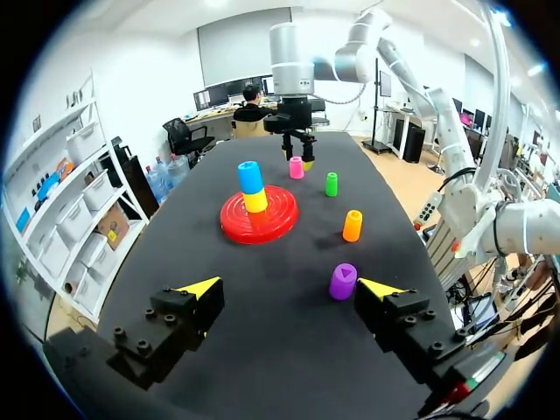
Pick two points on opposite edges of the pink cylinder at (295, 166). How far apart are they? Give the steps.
True size ≈ 6.2 cm
Edge pixels: (295, 156), (297, 178)
Size in pixels = √((297 − 295)² + (178 − 156)²) = 22 px
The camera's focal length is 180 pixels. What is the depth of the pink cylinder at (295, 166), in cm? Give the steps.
Depth = focal length × true size / size in pixels = 180 × 6.2 / 22 = 50.7 cm
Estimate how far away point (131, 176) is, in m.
1.309
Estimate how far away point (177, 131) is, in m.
2.019
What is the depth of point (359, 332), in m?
0.199
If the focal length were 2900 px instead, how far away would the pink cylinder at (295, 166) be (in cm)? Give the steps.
Depth = focal length × true size / size in pixels = 2900 × 6.2 / 22 = 817.3 cm
